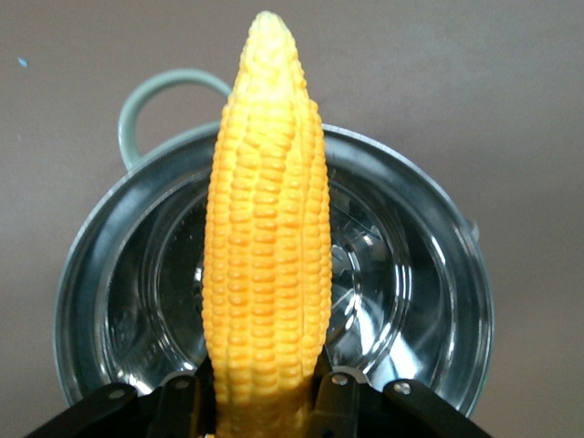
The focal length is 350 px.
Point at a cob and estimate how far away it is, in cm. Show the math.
Pixel: (266, 280)
Edge pixels: (205, 224), (328, 224)
Size in the image = 328 − 205 = 123 px
True size ≈ 4.3 cm
Depth = focal length × true size ÷ size in the image = 350 × 4.3 ÷ 123 = 12.2 cm
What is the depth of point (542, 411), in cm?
34.9
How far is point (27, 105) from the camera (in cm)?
28.8
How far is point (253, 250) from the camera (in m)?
0.12
